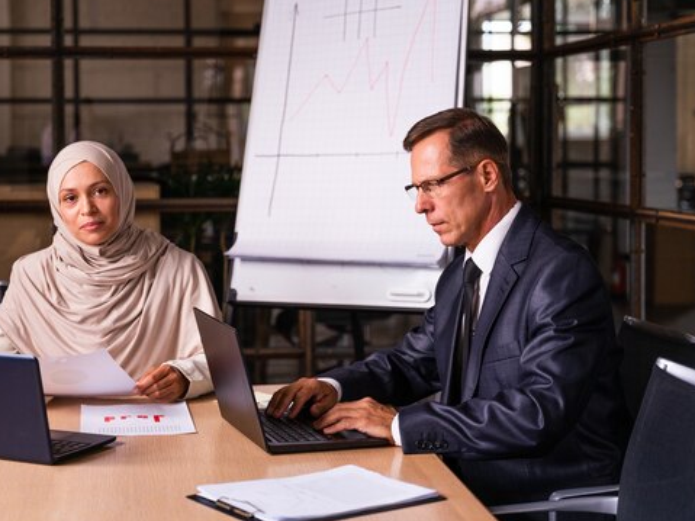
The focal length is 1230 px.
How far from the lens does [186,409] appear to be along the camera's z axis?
2.45m

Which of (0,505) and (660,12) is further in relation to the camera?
(660,12)

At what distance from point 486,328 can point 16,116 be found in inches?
95.3

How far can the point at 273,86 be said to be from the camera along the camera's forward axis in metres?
3.71

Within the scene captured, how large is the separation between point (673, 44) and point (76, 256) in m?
1.68

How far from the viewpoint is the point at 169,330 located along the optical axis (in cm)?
293

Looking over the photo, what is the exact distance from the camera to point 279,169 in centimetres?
363

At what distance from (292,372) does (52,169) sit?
1610 millimetres

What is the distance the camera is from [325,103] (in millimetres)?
3604

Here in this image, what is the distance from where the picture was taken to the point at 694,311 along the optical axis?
3389 mm

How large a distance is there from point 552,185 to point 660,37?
1.02 meters

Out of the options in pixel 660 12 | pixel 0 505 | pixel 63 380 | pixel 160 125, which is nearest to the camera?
pixel 0 505

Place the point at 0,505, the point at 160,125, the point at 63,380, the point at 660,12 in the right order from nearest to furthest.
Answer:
the point at 0,505, the point at 63,380, the point at 660,12, the point at 160,125

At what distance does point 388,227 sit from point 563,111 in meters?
1.07

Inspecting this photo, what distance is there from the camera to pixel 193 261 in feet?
9.74

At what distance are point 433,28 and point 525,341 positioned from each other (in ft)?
4.75

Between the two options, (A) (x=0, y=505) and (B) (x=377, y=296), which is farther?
(B) (x=377, y=296)

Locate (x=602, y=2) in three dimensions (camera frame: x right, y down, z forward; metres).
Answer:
(0.77, -0.78, 3.75)

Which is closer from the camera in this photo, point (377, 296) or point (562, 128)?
point (377, 296)

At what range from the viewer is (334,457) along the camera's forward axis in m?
2.03

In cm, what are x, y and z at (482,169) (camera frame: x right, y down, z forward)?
(25, -17, 230)

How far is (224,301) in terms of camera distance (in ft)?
13.1

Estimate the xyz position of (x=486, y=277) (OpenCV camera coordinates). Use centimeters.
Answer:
(26, 3, 235)
